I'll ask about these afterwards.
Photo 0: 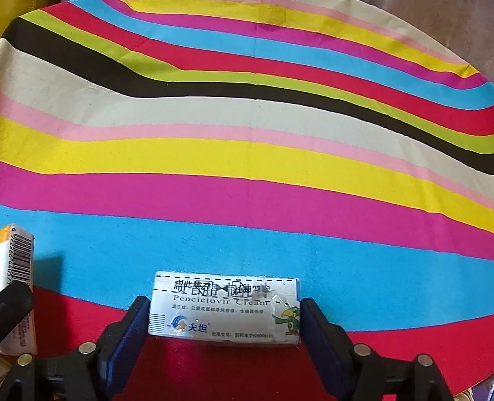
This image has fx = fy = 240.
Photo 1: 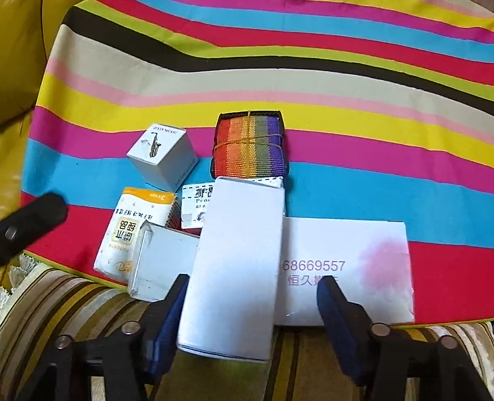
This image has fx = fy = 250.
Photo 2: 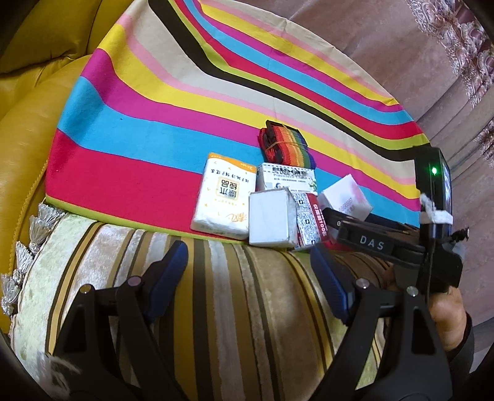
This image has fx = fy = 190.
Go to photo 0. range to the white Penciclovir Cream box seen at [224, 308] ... 4.0 inches
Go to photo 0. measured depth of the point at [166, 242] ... 5.8 inches
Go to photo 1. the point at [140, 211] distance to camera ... 7.0 inches
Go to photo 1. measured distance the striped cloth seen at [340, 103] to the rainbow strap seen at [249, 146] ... 5.6 inches
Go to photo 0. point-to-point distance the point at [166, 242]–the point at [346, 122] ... 9.2 inches
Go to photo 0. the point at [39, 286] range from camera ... 4.5 inches
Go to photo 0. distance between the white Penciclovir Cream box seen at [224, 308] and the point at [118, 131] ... 8.1 inches
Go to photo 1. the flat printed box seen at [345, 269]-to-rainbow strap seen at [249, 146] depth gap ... 2.3 inches
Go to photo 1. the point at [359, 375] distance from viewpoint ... 2.2 inches
